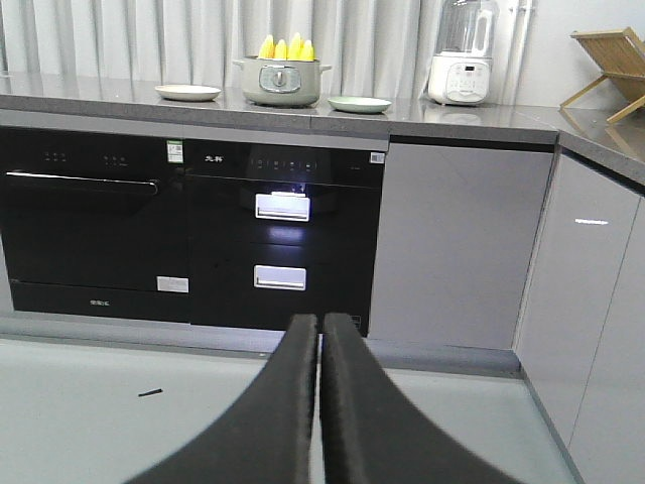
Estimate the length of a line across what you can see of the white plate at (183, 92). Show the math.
Physical size ≈ 17.8 cm
Opposite edges: (158, 92), (219, 92)
Size in pixels = 219 - 158 = 61 px
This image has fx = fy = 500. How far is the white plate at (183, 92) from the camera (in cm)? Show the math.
Distance = focal length × physical size / size in pixels = 500 × 17.8 / 61 = 145.9 cm
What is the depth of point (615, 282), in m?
1.06
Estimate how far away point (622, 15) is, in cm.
181.9
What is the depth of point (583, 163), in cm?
124.7
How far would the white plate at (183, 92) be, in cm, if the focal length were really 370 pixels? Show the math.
Distance = focal length × physical size / size in pixels = 370 × 17.8 / 61 = 108.0 cm
